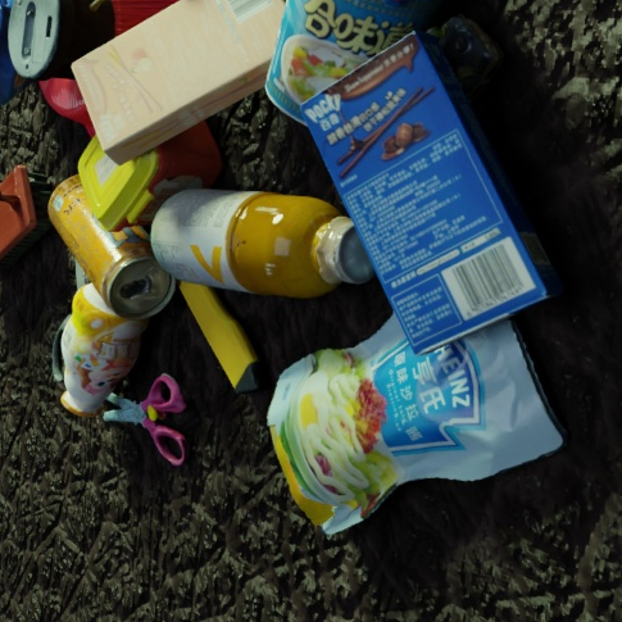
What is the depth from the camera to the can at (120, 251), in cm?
93.2
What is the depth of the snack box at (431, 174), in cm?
64.0
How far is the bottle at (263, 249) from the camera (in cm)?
77.6
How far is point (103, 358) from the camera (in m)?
0.91
